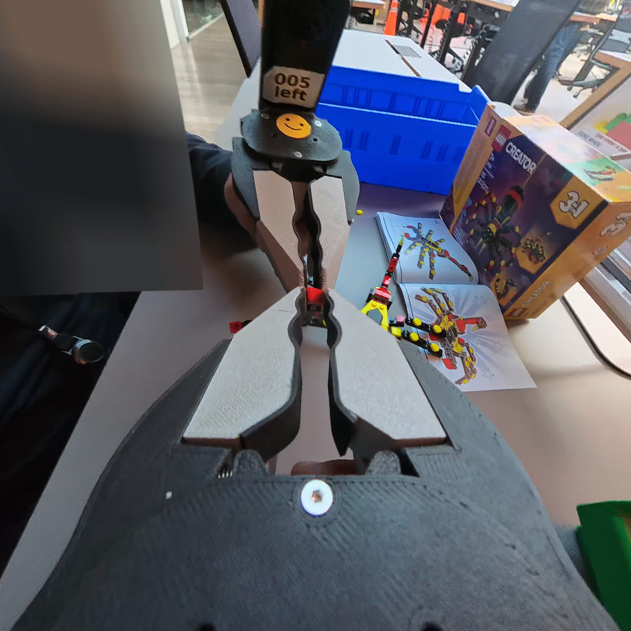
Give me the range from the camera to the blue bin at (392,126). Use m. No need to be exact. 0.37 meters, roughly.
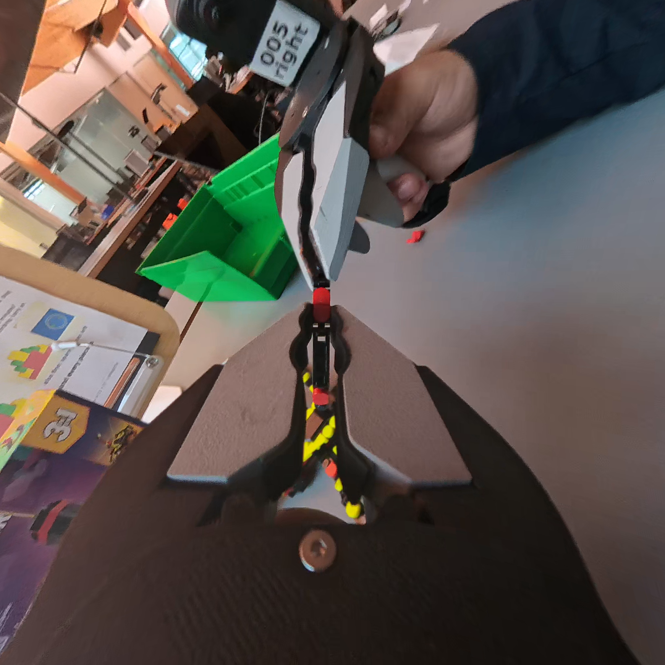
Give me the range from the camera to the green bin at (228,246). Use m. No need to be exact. 0.60 meters, roughly.
